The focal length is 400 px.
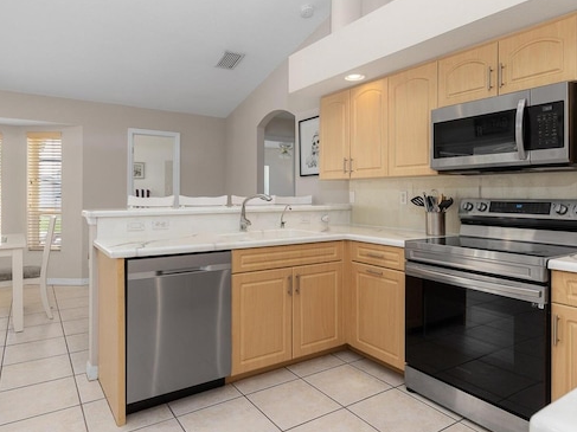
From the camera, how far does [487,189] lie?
277cm

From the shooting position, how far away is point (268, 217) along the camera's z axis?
338 cm

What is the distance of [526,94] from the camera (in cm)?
221

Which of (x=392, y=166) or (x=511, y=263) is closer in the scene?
(x=511, y=263)

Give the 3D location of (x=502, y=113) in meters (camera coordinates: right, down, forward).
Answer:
(1.22, -0.59, 2.32)

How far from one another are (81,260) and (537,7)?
546cm

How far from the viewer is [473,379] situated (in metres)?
2.17

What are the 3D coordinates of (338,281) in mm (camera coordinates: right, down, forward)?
(357, 470, 2936)

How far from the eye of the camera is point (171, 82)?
16.5 ft

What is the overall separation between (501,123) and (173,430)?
8.05ft

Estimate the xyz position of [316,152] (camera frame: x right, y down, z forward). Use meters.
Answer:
(0.32, -0.72, 4.52)

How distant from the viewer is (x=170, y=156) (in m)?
5.97

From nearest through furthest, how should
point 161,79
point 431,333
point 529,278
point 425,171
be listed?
point 529,278
point 431,333
point 425,171
point 161,79

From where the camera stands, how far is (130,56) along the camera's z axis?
4360mm

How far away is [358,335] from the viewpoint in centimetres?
290

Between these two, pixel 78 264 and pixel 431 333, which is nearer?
pixel 431 333

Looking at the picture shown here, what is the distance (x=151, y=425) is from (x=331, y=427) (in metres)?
0.94

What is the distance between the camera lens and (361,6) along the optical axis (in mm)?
3532

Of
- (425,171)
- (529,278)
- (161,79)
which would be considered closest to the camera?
(529,278)

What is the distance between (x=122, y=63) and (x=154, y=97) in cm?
90

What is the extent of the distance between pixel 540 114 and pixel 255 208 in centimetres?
202

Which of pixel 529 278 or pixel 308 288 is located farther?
pixel 308 288

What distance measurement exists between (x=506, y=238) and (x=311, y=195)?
234 centimetres
